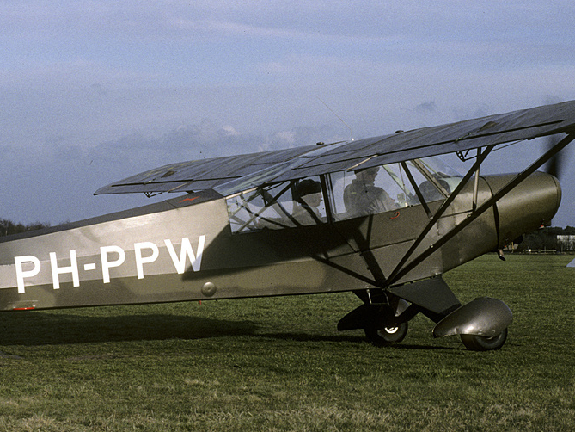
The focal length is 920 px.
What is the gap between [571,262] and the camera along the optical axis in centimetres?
4375

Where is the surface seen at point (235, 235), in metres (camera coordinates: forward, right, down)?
(11.40, -0.65, 0.24)

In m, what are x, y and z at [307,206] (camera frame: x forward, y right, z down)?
(11.69, 0.25, -0.13)

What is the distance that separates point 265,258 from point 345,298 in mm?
10957

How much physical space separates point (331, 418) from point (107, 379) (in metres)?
3.16

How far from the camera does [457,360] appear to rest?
10.5 m

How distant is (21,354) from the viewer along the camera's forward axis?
11.6 meters

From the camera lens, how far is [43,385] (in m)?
8.75

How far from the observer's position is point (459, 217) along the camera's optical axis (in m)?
12.1

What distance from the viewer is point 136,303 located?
10710mm

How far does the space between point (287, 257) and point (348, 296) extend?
446 inches

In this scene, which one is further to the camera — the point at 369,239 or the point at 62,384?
the point at 369,239

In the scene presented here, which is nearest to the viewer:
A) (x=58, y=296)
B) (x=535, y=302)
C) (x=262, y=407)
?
(x=262, y=407)

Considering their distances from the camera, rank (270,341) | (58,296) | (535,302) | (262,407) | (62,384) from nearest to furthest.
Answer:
1. (262,407)
2. (62,384)
3. (58,296)
4. (270,341)
5. (535,302)

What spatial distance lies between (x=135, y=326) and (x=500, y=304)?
21.6 feet

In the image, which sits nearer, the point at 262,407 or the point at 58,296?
the point at 262,407

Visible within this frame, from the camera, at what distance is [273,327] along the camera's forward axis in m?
15.1

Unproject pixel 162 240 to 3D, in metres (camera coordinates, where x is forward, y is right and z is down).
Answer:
(10.97, -1.49, 0.29)

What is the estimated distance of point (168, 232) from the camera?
434 inches

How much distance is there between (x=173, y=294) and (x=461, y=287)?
17.1 metres

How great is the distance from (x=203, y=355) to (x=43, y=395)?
130 inches

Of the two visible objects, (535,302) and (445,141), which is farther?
(535,302)

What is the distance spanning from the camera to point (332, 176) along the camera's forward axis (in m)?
11.6
